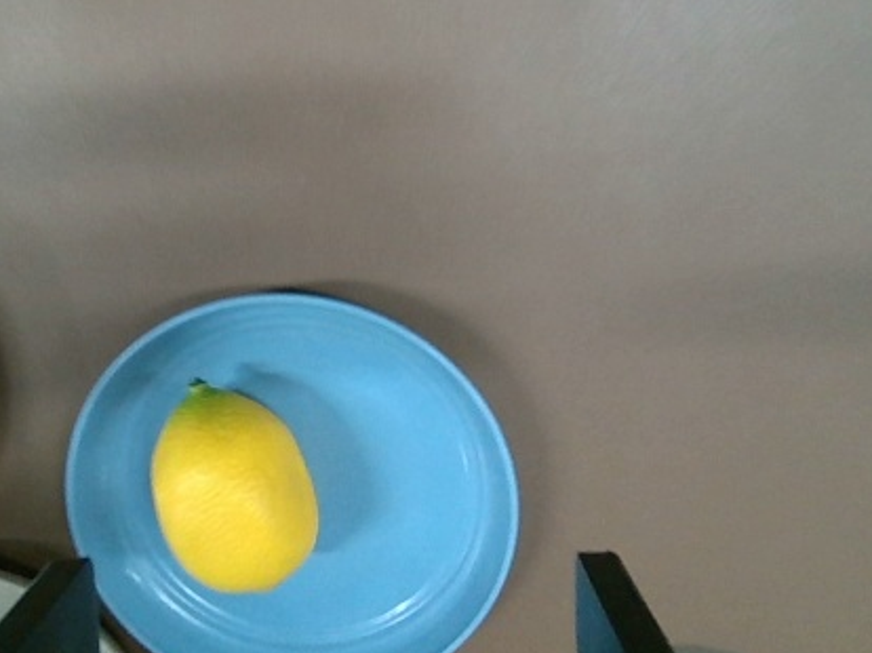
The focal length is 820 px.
Q: By how much should the gripper move forward to bring its tips level with the lemon?
A) 7.7 centimeters
B) 14.3 centimeters
A: B
Q: Along the line the hand is pointing, how far ahead of the fingertips does the blue plate at (403, 445) lie?
A) 19.3 centimeters
B) 10.9 centimeters
A: A
Q: sideways offset the blue plate at (403, 445) vs gripper
A: 1.7 centimeters right.
